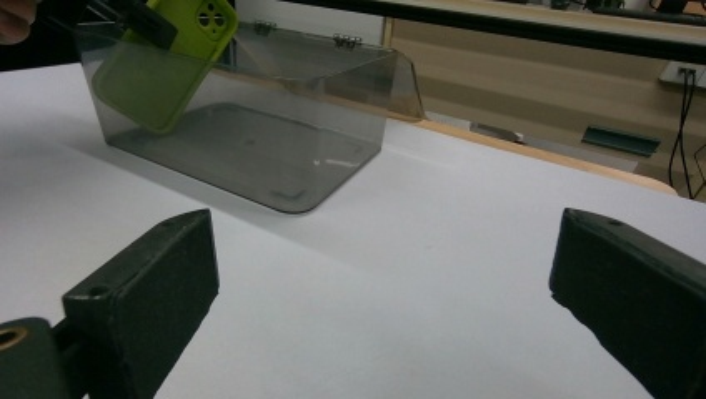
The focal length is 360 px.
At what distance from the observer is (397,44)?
56.81 inches

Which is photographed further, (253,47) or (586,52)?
(586,52)

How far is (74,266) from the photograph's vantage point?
202mm

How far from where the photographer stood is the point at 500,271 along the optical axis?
0.773 ft

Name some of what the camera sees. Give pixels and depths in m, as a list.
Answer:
- box (252,140): 0.246 m
- phone case (160,70): 0.255 m

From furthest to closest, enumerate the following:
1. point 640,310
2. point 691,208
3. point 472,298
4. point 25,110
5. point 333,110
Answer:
point 25,110 > point 691,208 > point 333,110 > point 472,298 > point 640,310

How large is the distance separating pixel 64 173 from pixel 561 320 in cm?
36.7

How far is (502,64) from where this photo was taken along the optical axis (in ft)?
4.233

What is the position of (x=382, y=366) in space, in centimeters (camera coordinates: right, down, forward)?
(1.4, 7.8, 16.9)

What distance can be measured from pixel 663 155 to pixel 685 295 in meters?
1.492

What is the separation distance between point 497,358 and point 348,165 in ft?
0.596

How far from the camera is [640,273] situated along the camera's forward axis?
0.230ft

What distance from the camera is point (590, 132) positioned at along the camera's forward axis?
4.125ft

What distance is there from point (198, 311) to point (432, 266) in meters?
0.176

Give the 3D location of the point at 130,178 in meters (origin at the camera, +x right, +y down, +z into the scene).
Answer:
(-0.176, -0.017, 0.287)

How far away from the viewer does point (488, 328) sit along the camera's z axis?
0.640ft

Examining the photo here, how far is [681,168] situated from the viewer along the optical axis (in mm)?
1170

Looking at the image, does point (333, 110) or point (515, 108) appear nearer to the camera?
point (333, 110)
